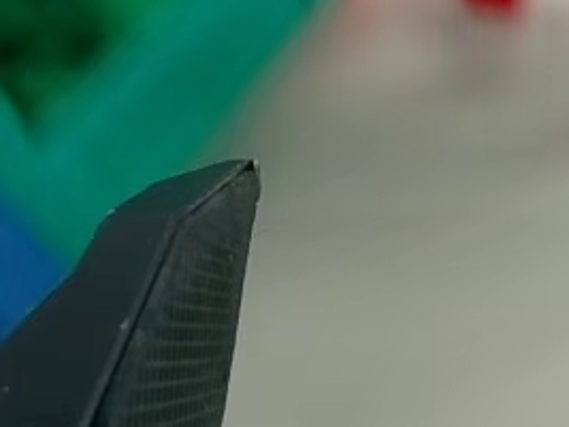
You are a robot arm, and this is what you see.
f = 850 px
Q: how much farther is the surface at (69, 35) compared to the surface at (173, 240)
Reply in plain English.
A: It's 6.5 inches farther away.
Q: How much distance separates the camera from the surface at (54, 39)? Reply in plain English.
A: It's roughly 9.5 inches from the lens.
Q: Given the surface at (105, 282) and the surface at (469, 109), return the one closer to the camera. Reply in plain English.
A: The surface at (105, 282).
